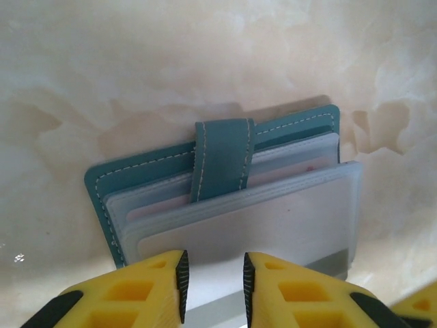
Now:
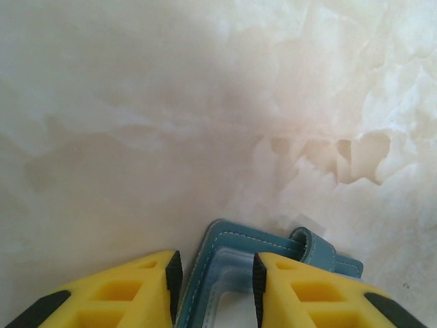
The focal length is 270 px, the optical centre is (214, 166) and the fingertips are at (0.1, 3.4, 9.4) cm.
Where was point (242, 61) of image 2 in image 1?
[257, 47]
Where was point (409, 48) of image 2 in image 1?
[417, 21]
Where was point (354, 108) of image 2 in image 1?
[367, 81]
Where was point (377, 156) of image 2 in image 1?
[396, 126]
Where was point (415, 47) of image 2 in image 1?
[424, 19]
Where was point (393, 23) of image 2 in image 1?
[398, 0]
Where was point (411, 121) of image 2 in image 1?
[429, 91]
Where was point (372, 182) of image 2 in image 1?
[394, 152]
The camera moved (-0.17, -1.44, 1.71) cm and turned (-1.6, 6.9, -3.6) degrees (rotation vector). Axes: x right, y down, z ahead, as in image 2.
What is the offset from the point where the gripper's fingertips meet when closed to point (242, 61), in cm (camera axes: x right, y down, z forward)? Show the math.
Match in image 1: (257, 47)
Lens distortion: small
With the camera's turn undone = (257, 47) rotated by (1.6, -6.9, 3.6) degrees = (232, 41)
Disparity in y = 41 - 61 = -20 px
Pixels from centre = 41 - 166 = -125 px
Depth = (focal length * move down - pixels from centre * move ahead) / disparity = (270 * (-1.44) - (-125) * 1.71) / (-20) = (-388.8 - (-213.75)) / (-20) = -175.05 / (-20) = 8.8 cm
Right of the camera = (x - centre x) * depth / focal length = (242 - 214) * 8.8 / 270 = 0.9 cm
Down from the camera = (y - centre y) * depth / focal length = (61 - 166) * 8.8 / 270 = -3.4 cm
From the fingertips = (right, down, depth) - fingertips = (0.9, -3.4, 8.8) - (0.1, 3.4, 9.4) = (0.8, -6.8, -0.6) cm
Is that point where the fingertips would close? no
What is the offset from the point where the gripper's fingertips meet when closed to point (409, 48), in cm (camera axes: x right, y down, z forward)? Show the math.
Match in image 1: (417, 21)
Lens distortion: small
With the camera's turn undone = (417, 21) rotated by (1.6, -6.9, 3.6) degrees = (381, 34)
Disparity in x = 381 - 409 = -28 px
Pixels from centre = 381 - 214 = 167 px
Depth = (focal length * move right - pixels from centre * move ahead) / disparity = (270 * (-0.17) - 167 * 1.71) / (-28) = (-45.9 - 285.57) / (-28) = -331.47 / (-28) = 11.8 cm
Right of the camera ≈ 8.7 cm
Down from the camera ≈ -5.3 cm
From the fingertips = (right, down, depth) - fingertips = (8.7, -5.3, 11.8) - (0.1, 3.4, 9.4) = (8.6, -8.7, 2.4) cm
Is that point where the fingertips would close? no
